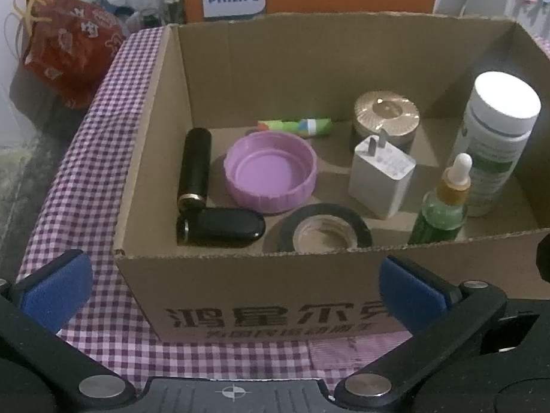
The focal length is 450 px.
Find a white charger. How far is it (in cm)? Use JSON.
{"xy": [381, 176], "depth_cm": 29.6}
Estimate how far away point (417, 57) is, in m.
0.352
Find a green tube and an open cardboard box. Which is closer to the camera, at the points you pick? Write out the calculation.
Green tube: pixel (295, 126), depth ≈ 37.8 cm
Open cardboard box: pixel (271, 308), depth ≈ 22.6 cm
Compare the depths: 22.6 < 37.8
Answer: open cardboard box
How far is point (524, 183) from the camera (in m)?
0.322
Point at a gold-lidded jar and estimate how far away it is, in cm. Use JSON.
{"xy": [386, 119], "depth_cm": 33.5}
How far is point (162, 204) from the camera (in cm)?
28.6
